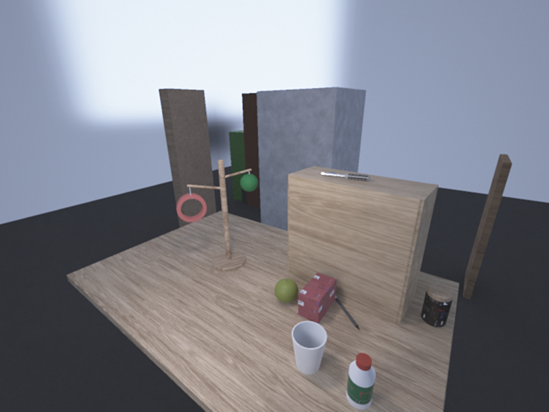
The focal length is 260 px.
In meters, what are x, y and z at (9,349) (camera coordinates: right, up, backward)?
(-1.601, -0.866, -1.599)

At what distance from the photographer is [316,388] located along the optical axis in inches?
22.94

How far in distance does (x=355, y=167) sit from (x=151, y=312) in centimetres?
162.3

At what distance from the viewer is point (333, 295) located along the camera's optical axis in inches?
32.48

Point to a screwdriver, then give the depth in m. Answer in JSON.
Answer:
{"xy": [349, 176], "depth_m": 0.781}

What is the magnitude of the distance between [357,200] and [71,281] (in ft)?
3.454

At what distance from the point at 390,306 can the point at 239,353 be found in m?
0.432

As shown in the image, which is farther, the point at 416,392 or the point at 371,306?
the point at 371,306

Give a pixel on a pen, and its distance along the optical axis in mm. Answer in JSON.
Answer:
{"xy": [346, 313], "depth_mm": 781}

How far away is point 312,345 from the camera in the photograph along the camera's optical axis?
2.142 ft

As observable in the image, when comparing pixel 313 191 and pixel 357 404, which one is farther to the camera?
pixel 313 191

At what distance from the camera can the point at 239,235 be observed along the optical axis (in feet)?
4.177

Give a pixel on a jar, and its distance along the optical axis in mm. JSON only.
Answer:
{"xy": [436, 305], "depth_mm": 712}

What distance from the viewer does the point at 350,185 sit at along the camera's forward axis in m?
0.736

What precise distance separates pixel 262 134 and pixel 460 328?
5.969 ft

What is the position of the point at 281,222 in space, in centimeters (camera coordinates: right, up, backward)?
(4.9, -12.1, -198.2)

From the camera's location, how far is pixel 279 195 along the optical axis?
6.280 ft

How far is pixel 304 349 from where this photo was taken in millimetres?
574

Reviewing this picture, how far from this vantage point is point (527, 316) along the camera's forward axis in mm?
1788

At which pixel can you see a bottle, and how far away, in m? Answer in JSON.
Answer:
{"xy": [360, 382], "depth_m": 0.517}

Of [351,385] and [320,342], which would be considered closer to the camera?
[351,385]
